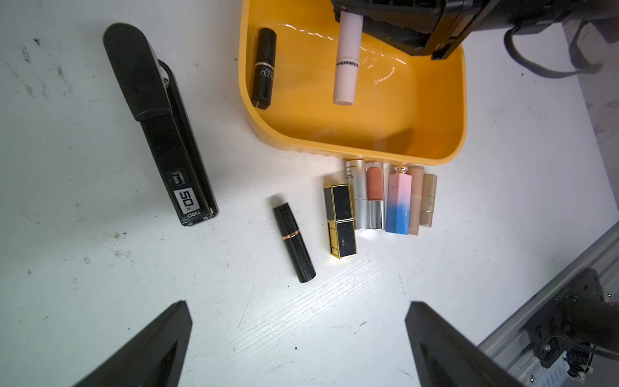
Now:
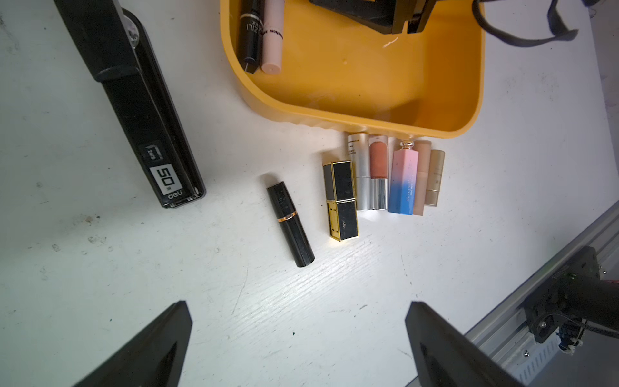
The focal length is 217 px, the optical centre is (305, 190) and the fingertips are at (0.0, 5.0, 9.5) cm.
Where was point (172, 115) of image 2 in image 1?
[193, 146]
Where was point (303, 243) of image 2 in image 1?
[305, 260]
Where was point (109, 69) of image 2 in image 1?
[147, 111]
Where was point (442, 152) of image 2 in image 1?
[434, 176]
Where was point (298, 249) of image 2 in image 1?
[300, 265]
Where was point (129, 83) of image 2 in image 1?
[162, 122]
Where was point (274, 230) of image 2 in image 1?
[278, 247]
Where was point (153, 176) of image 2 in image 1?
[176, 198]
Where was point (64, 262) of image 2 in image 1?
[93, 274]
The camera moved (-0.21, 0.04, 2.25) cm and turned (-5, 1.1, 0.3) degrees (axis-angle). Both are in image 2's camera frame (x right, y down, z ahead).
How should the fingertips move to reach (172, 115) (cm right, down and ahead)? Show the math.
Match in image 1: (193, 146)
Lens distortion: small
With the camera's turn undone = (193, 146) rotated by (5, -1.1, -0.3) degrees = (185, 126)
Parallax in x = 185 - 172 = 13 px
Pixels from centre = 185 - 305 = -120 px
Depth = (focal length · move right - pixels from centre · move ahead) / parallax = (217 · (-0.21) - (-120) · 2.25) / 13 = (-45.57 - (-270)) / 13 = 224.43 / 13 = 17.3 cm
Right of the camera ≈ -10.6 cm
Down from the camera ≈ -5.6 cm
From the fingertips = (right, down, depth) - fingertips = (-10.6, -5.6, 17.3) - (0.0, 5.0, 9.5) = (-10.6, -10.6, 7.8) cm
Is that point where the fingertips would close? no
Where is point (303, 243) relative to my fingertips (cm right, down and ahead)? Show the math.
Match in image 1: (305, 260)
Lens distortion: small
With the camera's turn undone = (305, 260) rotated by (5, -1.1, -0.3) degrees = (301, 240)
Parallax in y = 240 - 243 = -3 px, too small to triangulate
Depth by eye ≈ 20.7 cm
Right of the camera ≈ -0.2 cm
Down from the camera ≈ 4.7 cm
From the fingertips = (right, down, depth) - fingertips = (-0.2, 4.7, 20.7) - (0.0, 5.0, 9.5) = (-0.2, -0.3, 11.2) cm
Is that point where the fingertips would close? no
